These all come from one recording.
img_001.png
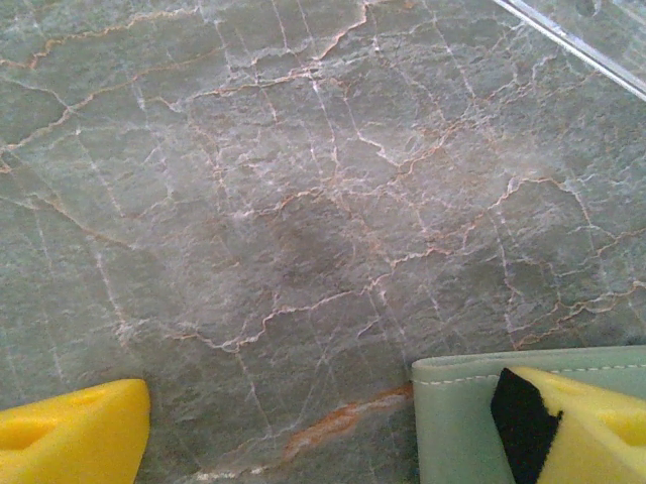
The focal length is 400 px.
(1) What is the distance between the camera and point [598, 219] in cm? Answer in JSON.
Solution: {"result_cm": 10.5}
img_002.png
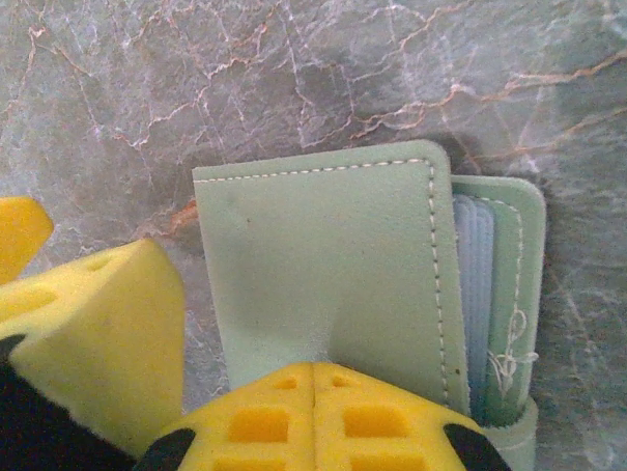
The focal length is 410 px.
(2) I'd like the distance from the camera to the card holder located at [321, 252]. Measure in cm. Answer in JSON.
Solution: {"result_cm": 8.6}
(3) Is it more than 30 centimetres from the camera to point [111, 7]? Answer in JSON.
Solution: {"result": false}
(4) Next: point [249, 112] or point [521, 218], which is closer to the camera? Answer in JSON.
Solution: {"result": "point [521, 218]"}
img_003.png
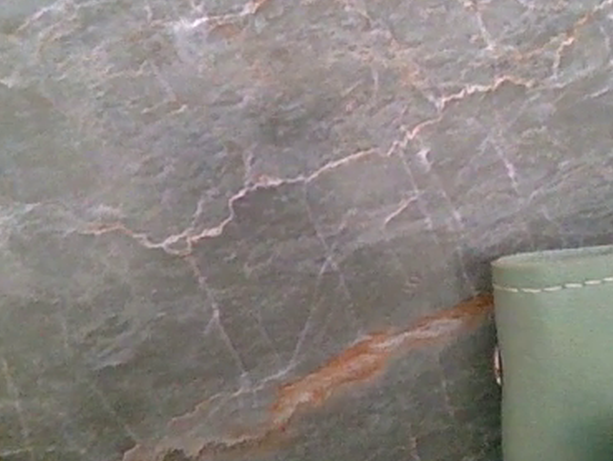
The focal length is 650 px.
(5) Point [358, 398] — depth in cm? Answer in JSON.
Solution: {"result_cm": 10.3}
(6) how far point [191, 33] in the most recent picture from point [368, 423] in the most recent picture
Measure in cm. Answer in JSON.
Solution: {"result_cm": 6.5}
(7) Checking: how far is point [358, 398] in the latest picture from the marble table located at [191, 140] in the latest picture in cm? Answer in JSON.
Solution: {"result_cm": 4.7}
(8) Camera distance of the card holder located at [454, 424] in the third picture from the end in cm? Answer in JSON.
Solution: {"result_cm": 9.5}
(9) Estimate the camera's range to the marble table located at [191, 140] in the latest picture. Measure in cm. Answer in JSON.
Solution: {"result_cm": 9.6}
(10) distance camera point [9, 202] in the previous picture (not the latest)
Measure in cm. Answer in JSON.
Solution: {"result_cm": 13.7}
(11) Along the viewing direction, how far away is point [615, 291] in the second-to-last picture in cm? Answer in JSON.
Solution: {"result_cm": 6.8}
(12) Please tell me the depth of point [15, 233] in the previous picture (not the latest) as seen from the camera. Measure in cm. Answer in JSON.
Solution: {"result_cm": 13.9}
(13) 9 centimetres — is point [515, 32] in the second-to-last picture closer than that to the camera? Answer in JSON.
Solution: {"result": true}
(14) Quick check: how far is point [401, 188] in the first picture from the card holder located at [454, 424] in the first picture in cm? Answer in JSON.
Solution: {"result_cm": 5.9}
